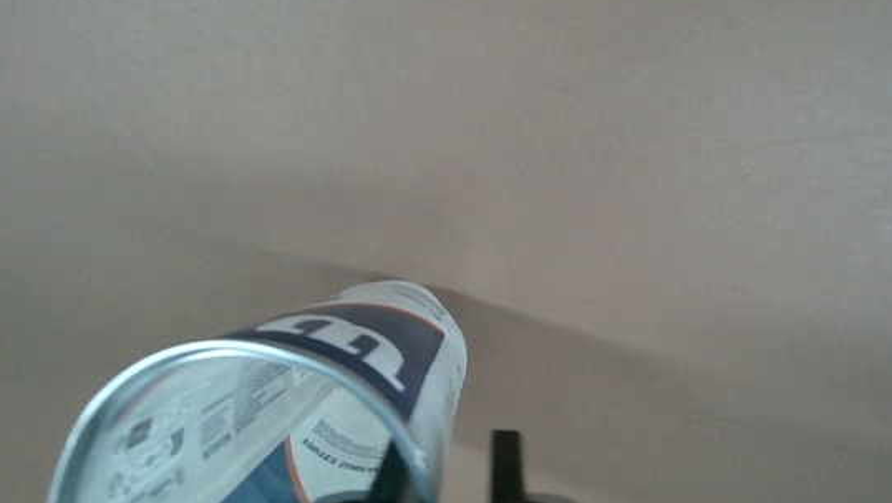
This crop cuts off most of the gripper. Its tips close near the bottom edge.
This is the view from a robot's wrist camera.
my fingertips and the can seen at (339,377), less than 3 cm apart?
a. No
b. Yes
a.
